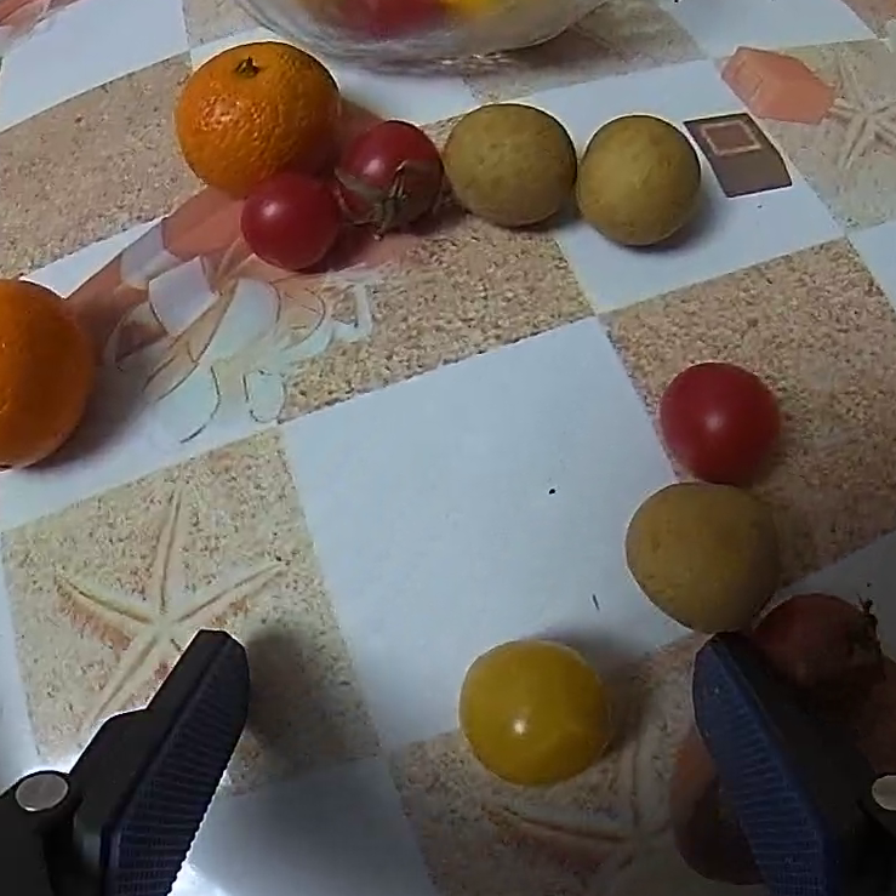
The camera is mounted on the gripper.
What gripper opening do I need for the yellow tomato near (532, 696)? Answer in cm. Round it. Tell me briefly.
Roughly 2 cm.

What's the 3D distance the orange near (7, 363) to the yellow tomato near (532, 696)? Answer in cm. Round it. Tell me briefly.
Looks like 11 cm.

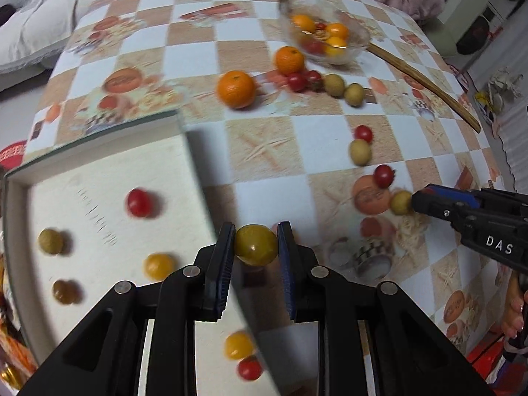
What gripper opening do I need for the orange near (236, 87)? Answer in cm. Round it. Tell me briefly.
Roughly 4 cm.

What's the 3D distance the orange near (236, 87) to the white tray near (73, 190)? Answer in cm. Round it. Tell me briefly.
Looks like 18 cm.

